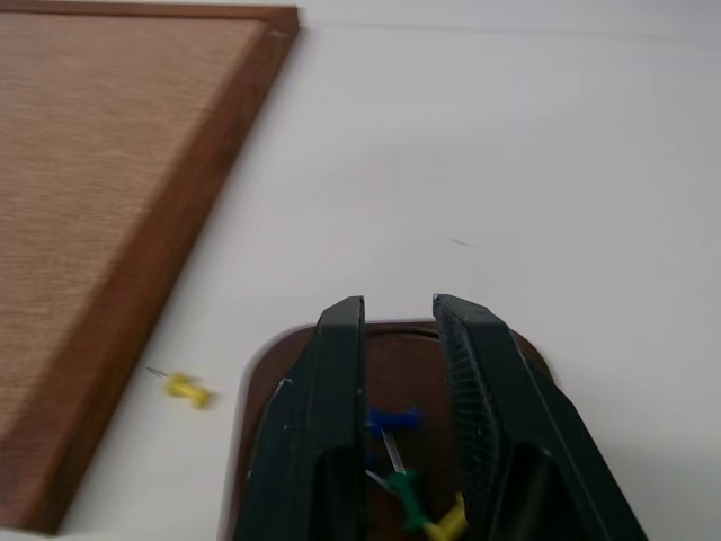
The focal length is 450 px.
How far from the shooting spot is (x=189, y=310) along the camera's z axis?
0.155 meters

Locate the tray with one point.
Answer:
[394,383]

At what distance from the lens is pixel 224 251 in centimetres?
17.2

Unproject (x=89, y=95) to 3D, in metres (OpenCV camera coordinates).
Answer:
(-0.137, -0.091, 0.226)

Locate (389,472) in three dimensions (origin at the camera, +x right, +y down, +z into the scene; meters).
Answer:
(0.009, 0.053, 0.115)

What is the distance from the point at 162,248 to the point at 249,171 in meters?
0.063

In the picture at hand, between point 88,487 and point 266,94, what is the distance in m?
0.199

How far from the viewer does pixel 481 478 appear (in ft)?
0.220

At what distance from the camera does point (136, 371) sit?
0.141 meters

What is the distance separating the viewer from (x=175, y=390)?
0.444 ft

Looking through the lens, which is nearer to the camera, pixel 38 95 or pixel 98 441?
pixel 98 441

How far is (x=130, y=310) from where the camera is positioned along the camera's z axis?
5.50 inches

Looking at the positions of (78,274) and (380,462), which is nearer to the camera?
(380,462)

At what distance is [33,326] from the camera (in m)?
0.140

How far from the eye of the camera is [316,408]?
0.210 feet

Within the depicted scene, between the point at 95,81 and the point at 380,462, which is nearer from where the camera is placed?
the point at 380,462

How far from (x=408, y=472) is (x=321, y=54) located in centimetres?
24.5

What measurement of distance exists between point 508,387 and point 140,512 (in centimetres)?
10.4
